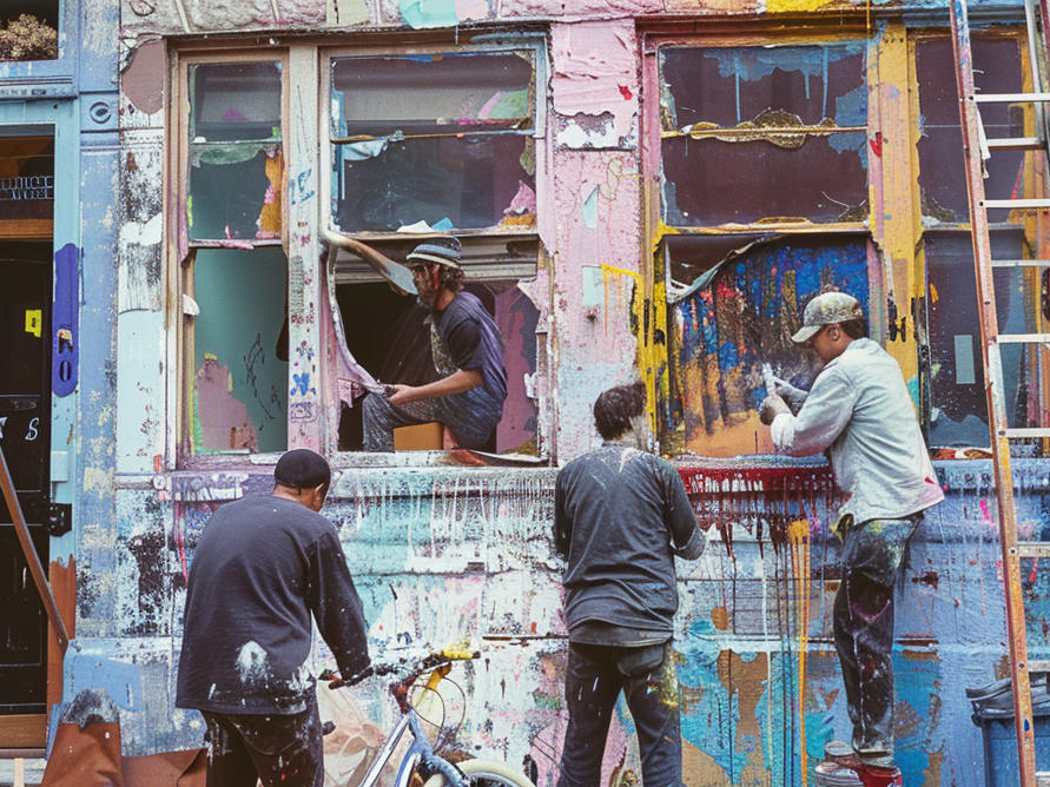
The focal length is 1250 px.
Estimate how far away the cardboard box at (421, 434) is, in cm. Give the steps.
Edge pixels: (393, 438), (443, 435)
Physical span ≈ 24.7 cm
Span in the image = √((443 − 393)² + (438 − 435)²) = 50 px
Distance from the camera = focal length × physical span ÷ span in the image = 1250 × 24.7 ÷ 50 = 617.5 cm
